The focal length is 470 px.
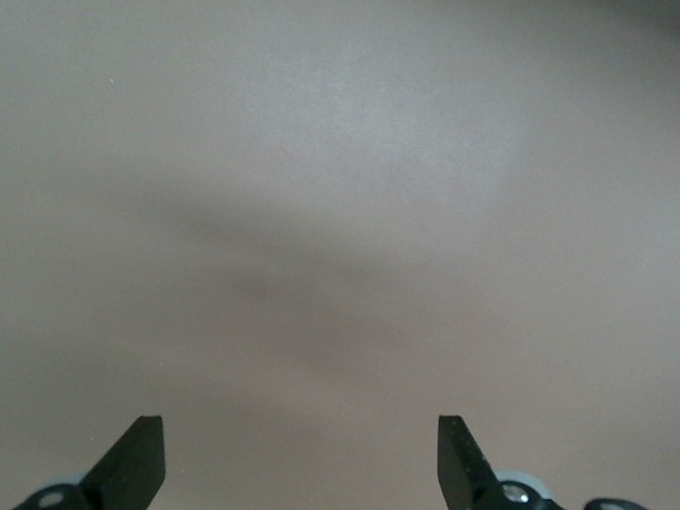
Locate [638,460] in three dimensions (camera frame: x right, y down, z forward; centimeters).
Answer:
(33.4, 22.9, 52.4)

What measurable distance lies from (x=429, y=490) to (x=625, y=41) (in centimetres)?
50.1

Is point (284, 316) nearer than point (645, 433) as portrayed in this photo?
Yes

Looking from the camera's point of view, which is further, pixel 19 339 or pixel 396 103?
pixel 19 339

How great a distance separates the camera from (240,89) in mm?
434

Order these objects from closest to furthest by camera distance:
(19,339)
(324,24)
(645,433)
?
(324,24), (19,339), (645,433)

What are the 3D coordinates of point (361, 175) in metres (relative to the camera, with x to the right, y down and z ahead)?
(0.021, -0.077, 0.454)

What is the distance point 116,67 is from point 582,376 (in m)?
0.56

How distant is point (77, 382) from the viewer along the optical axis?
1.590 ft

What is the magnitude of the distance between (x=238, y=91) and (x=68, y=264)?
0.796 ft

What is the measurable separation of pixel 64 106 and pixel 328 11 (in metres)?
0.27

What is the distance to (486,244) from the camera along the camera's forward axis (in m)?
0.47

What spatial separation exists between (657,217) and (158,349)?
1.732 ft

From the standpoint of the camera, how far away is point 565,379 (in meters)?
0.50

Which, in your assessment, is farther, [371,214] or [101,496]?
[371,214]

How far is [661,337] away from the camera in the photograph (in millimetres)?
497

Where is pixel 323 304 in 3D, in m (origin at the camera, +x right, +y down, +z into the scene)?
(-0.017, 0.050, 0.477)

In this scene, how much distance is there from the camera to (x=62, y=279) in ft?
1.52

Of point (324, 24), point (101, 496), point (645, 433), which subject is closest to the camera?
point (101, 496)

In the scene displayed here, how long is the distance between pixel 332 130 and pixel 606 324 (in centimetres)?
34.9

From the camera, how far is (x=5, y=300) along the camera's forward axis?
1.527 ft

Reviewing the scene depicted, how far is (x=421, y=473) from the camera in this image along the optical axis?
1.699 ft

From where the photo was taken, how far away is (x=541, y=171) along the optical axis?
1.504 ft
